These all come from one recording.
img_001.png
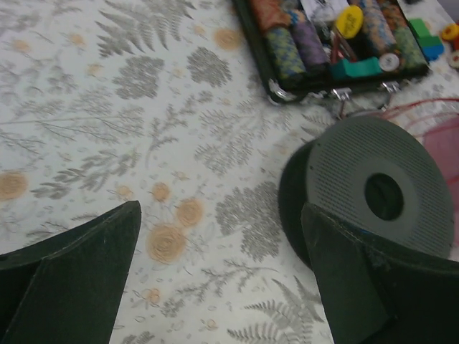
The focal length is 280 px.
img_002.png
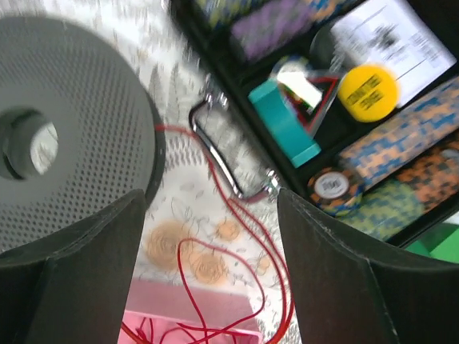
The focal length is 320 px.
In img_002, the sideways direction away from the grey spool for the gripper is right.
